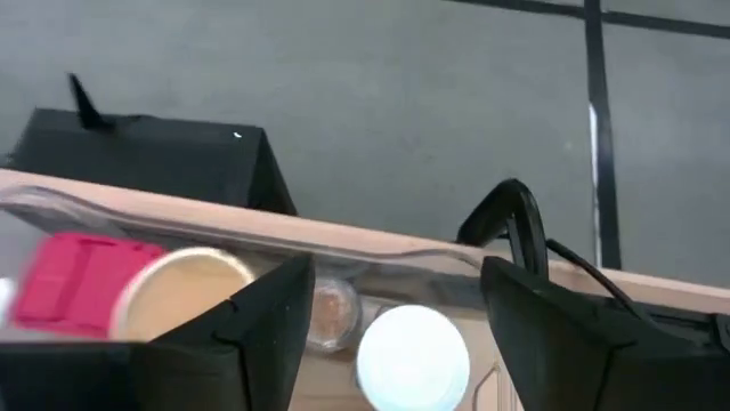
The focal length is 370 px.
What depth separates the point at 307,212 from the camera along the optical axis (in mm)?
1233

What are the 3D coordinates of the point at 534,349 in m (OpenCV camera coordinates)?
(0.036, 0.030, 0.078)

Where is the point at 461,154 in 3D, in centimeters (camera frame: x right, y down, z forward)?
(34.5, -19.5, 133.8)

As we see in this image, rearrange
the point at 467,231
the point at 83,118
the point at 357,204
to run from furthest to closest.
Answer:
the point at 357,204
the point at 83,118
the point at 467,231

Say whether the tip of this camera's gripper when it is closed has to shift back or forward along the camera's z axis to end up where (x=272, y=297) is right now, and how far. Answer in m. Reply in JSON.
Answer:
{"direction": "back", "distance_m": 0.034}

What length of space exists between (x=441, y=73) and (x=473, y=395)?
4.636 ft

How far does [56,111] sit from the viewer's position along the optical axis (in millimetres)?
710

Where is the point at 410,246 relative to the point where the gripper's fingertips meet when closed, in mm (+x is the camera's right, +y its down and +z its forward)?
(23, 10, 172)

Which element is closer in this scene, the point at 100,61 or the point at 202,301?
the point at 202,301

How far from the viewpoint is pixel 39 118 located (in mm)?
703

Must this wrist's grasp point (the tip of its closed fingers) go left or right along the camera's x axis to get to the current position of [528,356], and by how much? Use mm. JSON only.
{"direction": "right", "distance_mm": 25}

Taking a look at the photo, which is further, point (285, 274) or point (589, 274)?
point (589, 274)

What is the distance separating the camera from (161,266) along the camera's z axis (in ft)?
0.506

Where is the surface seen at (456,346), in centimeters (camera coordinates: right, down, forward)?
(3.7, 5.6, 15.1)

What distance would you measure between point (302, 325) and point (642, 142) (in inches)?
67.11

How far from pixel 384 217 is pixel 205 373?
1.192 m

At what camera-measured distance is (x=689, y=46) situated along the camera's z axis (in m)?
1.575

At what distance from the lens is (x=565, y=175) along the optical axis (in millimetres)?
1325

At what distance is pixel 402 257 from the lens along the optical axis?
0.896 feet

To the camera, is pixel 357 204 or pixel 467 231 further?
pixel 357 204

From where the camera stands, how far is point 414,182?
1.289 m

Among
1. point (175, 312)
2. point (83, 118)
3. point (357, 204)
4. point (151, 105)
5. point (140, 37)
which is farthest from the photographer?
point (140, 37)

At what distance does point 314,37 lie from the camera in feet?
4.989

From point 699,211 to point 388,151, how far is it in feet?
3.662

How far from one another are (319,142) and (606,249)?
41.14 inches

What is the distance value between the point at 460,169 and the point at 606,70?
0.811 m

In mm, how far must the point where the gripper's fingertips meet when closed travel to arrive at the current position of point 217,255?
86
